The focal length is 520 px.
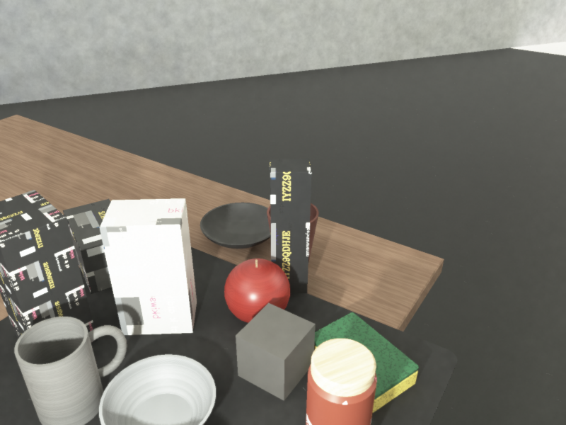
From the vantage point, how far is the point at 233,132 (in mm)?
2897

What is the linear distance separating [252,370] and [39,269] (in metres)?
0.25

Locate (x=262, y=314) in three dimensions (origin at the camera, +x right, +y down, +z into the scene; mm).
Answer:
(-24, 116, 594)

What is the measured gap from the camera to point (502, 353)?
1.52 metres

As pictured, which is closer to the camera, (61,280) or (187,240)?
(61,280)

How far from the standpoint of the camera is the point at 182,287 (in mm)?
617

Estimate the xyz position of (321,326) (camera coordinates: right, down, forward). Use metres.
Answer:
(0.049, 0.146, 0.667)

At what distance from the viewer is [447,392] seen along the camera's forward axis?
4.604 feet

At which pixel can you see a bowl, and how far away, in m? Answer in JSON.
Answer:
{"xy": [236, 225], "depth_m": 0.863}

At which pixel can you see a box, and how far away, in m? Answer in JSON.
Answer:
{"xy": [39, 264], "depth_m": 0.549}

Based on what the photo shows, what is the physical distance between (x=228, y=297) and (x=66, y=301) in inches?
7.27

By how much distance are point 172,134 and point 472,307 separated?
1848 millimetres

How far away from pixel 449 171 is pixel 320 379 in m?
2.22

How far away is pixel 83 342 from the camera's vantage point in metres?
0.51

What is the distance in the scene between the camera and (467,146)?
274.9 centimetres

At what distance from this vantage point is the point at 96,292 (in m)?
0.72

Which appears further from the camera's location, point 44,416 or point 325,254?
point 325,254

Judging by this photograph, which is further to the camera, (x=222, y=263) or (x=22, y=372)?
(x=222, y=263)

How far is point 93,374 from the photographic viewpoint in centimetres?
53.6
